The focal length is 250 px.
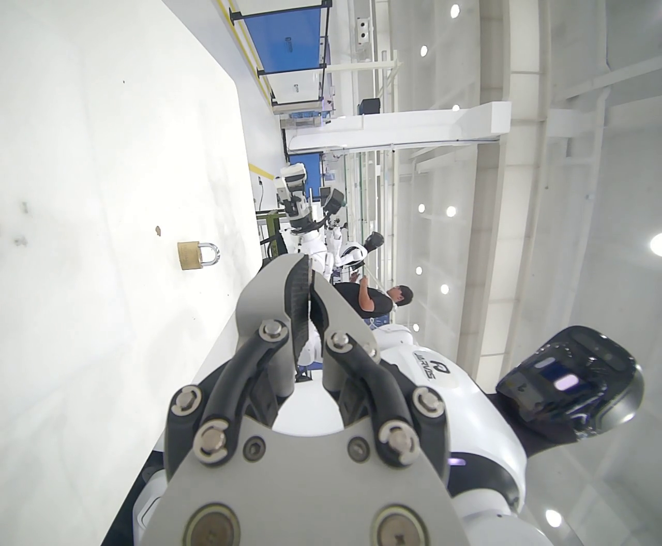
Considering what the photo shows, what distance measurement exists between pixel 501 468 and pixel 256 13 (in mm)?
4175

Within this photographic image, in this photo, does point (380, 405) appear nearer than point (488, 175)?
Yes

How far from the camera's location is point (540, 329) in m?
3.158

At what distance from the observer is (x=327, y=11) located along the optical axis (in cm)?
283.2

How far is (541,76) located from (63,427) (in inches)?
186.50

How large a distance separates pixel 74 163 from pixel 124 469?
12.37 inches

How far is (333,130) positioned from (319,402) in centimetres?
473.2

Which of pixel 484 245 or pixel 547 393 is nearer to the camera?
pixel 547 393

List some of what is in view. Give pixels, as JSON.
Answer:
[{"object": "polished steel shackle", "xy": [209, 255]}]

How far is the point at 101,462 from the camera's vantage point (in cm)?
21.7

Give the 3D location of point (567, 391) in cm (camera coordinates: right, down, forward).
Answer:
(43.5, 19.7, 38.9)

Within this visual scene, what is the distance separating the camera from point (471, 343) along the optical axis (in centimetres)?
430.7

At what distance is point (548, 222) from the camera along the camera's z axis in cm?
296.2

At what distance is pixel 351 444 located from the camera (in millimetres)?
61

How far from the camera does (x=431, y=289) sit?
207.79 inches

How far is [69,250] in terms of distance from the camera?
0.676 ft

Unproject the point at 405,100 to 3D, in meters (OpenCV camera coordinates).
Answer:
(1.929, -3.654, 4.986)

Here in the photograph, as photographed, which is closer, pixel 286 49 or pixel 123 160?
pixel 123 160
